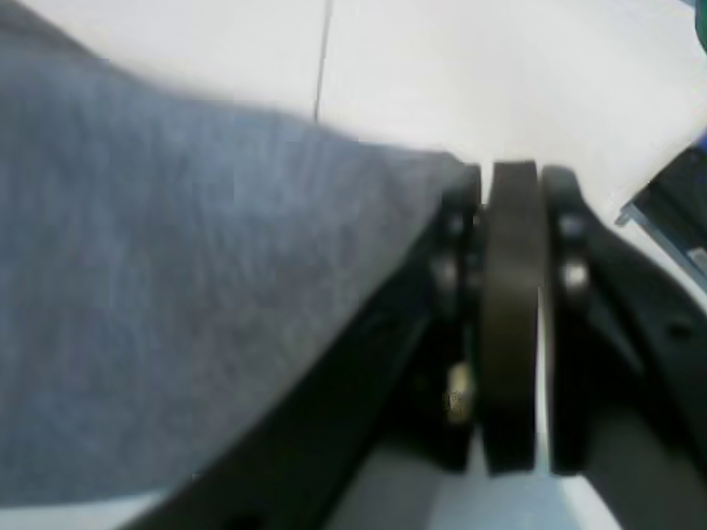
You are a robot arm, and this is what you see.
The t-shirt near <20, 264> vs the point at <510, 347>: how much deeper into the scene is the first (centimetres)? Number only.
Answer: 22
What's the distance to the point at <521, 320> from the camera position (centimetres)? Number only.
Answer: 9
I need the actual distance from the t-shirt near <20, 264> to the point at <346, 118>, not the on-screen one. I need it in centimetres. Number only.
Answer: 14
